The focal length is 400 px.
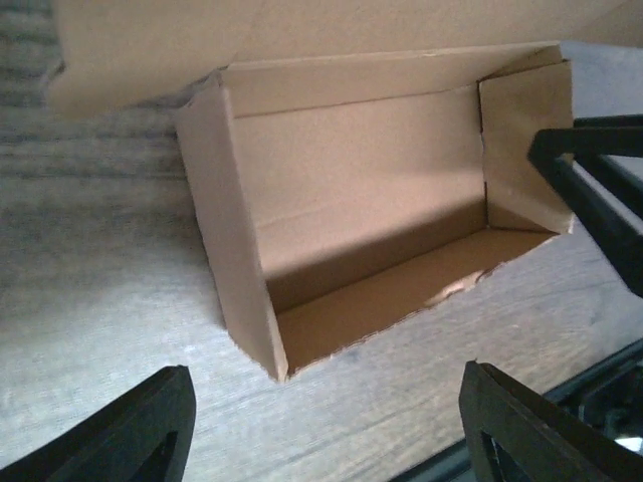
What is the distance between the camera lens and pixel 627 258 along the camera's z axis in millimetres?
156

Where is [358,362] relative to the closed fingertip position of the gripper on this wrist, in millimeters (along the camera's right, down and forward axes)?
(17, 28, 114)

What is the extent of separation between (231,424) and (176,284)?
0.069m

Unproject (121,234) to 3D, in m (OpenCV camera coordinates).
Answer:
(-0.074, -0.004, 0.142)

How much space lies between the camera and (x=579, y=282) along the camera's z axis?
33.1 cm

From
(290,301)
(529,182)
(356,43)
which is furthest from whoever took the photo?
(529,182)

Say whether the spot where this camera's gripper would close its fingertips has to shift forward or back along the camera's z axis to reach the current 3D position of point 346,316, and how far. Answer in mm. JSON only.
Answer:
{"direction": "forward", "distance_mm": 70}

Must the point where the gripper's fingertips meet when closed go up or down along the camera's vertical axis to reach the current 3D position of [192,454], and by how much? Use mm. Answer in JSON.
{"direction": "down", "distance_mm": 54}

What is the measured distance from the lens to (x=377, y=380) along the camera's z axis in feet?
0.714

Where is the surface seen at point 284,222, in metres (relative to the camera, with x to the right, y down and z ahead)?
(-0.018, -0.010, 0.177)

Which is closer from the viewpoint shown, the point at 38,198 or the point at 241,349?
the point at 38,198

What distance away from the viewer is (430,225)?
0.226 m

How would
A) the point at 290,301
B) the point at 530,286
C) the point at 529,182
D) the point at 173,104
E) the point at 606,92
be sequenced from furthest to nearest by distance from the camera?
the point at 606,92 > the point at 530,286 > the point at 529,182 > the point at 290,301 > the point at 173,104

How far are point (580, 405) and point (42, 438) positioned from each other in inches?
15.06

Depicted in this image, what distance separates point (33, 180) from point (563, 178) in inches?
8.21

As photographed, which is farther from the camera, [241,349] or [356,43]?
[241,349]

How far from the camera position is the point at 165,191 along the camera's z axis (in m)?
0.149

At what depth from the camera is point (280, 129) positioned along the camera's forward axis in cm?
17.0

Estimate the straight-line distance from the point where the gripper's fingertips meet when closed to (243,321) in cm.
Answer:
5.5

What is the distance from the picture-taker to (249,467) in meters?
0.180

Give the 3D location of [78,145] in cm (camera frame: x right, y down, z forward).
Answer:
(-8.4, -3.4, 13.3)

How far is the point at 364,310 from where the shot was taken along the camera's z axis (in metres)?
0.167

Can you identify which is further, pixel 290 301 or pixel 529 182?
pixel 529 182

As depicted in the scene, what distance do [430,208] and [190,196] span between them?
0.133 m

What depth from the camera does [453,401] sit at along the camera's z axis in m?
0.256

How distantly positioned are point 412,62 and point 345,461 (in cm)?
19.9

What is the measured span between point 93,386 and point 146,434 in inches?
3.57
